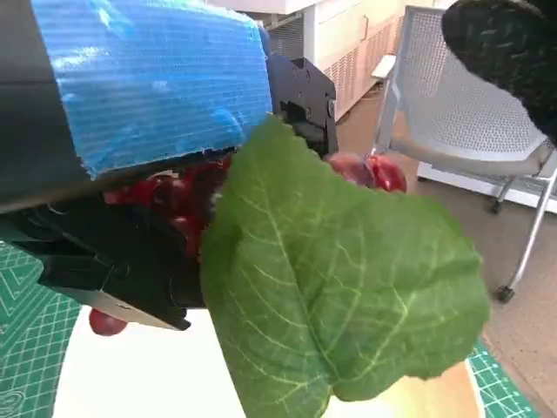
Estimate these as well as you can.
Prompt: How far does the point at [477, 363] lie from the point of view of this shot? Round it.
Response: About 10 inches

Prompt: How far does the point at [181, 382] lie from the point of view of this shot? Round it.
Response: About 10 inches

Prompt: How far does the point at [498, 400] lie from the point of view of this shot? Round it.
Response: About 9 inches

